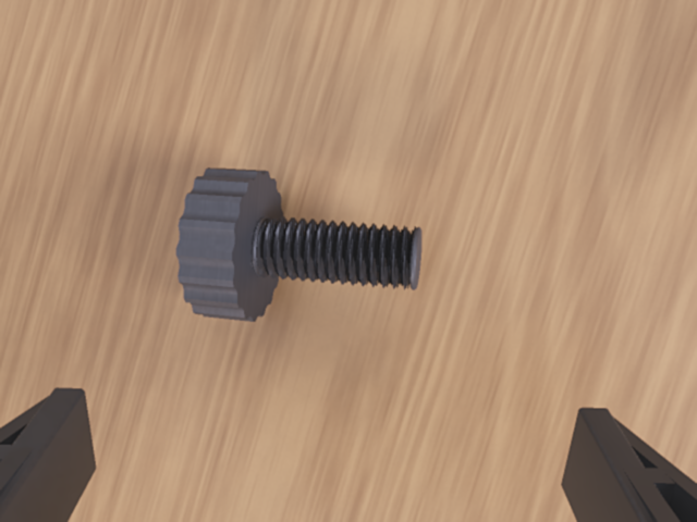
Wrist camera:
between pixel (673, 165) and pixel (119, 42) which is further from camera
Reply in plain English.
That would be pixel (119, 42).
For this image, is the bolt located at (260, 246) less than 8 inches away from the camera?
yes
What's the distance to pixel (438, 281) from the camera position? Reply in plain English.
Roughly 6.6 inches from the viewpoint.
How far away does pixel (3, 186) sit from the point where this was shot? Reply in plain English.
That's 7.6 inches.
